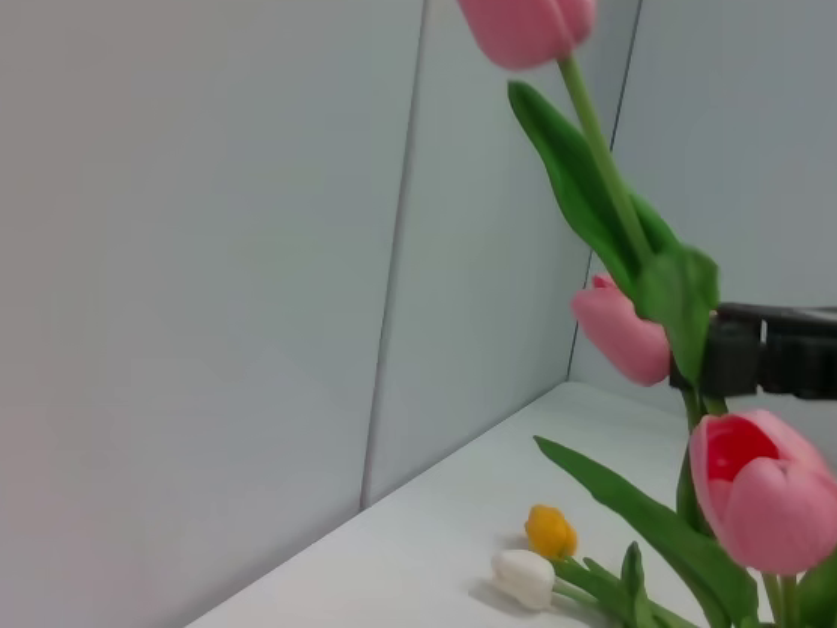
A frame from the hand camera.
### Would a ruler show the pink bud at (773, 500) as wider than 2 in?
no

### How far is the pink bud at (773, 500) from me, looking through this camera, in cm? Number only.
21.5

